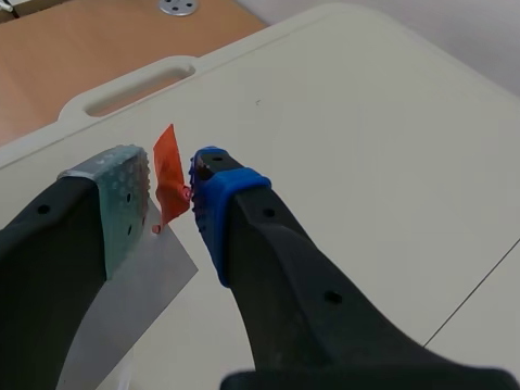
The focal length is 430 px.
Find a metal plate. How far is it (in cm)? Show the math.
Location: (175, 7)
Endpoints: (159, 4), (198, 4)
Size in the image = 198 - 159 = 39 px
Physical size: about 7.4 cm
Depth = focal length * physical size / size in the image = 430 * 7.4 / 39 = 81.6 cm
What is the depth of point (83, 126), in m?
0.318
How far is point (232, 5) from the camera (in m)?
0.813
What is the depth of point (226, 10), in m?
0.803
